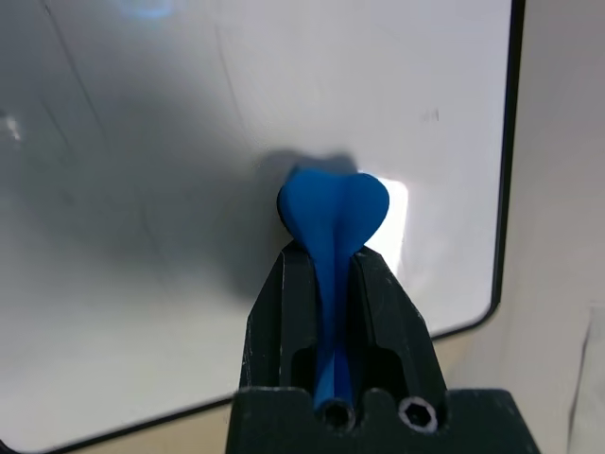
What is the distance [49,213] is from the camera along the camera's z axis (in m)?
0.117

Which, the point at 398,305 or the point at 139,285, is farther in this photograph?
the point at 139,285

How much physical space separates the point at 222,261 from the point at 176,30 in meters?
0.076

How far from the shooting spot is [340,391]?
100 millimetres

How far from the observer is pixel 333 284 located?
0.349ft

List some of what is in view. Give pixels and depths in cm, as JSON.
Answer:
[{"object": "eraser", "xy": [333, 210], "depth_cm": 11.4}]

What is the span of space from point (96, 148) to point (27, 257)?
0.143ft

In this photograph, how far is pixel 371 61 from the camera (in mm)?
122

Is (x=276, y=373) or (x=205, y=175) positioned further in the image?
(x=205, y=175)

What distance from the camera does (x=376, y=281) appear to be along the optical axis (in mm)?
97

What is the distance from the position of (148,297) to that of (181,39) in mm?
87

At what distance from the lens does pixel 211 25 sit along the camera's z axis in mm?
107

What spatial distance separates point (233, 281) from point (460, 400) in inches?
3.74

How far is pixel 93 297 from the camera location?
0.428ft

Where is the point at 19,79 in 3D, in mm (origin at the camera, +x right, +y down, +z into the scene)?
(-77, -41, 102)

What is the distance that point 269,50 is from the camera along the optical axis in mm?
114

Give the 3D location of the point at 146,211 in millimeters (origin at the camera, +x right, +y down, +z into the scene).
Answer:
(-50, -5, 124)
